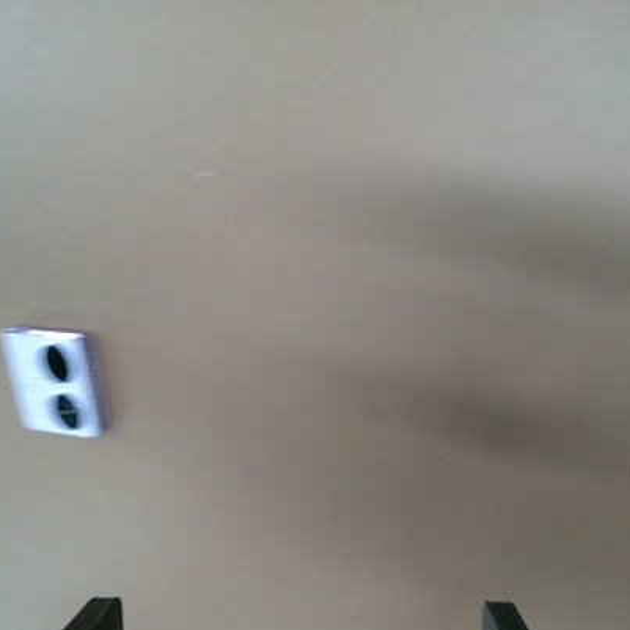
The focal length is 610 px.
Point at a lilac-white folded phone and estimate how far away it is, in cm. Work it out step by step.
Location: (55, 382)
Edges: (43, 328), (67, 436)
Apparent span = √((67 − 43)² + (436 − 328)²) = 111 px
Actual span ≈ 8.9 cm
Distance from the camera = focal length × actual span ÷ apparent span = 610 × 8.9 ÷ 111 = 48.9 cm
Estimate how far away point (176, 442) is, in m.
0.469
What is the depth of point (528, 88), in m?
0.300
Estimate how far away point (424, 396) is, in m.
0.380
